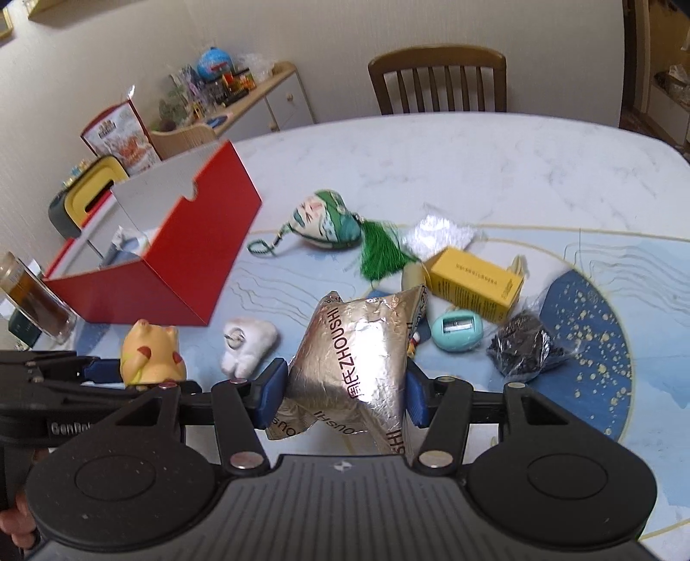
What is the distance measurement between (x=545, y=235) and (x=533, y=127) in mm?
259

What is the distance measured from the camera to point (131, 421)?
67 mm

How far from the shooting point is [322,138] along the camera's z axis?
0.523 m

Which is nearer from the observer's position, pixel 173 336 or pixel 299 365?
pixel 299 365

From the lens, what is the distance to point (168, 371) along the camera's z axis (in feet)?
0.609

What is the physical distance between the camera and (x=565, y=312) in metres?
0.218

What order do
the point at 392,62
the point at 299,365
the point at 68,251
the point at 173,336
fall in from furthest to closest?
the point at 392,62, the point at 68,251, the point at 173,336, the point at 299,365

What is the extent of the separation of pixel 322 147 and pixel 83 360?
0.458 metres

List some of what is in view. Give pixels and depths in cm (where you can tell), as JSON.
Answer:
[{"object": "yellow carton", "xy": [475, 285], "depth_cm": 22.4}, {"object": "white tooth plush", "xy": [247, 346], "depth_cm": 25.7}, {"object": "wooden chair", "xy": [437, 58], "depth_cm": 79.1}, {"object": "amber bottle", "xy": [34, 302]}, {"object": "green tasselled pouch", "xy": [330, 226], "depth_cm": 31.1}, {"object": "cluttered sideboard", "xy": [258, 99], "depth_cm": 81.0}]

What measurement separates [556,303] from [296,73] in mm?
1188

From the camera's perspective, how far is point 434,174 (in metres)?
0.373

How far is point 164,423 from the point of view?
6.6 cm

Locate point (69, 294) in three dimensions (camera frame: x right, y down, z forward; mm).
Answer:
(-364, 7, 318)

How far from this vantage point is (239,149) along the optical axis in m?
0.609

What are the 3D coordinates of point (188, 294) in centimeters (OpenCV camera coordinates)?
(-14.9, 0.6, 28.9)

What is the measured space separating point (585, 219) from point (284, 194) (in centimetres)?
38.1

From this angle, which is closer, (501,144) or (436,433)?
(436,433)

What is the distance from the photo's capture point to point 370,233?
0.320 m
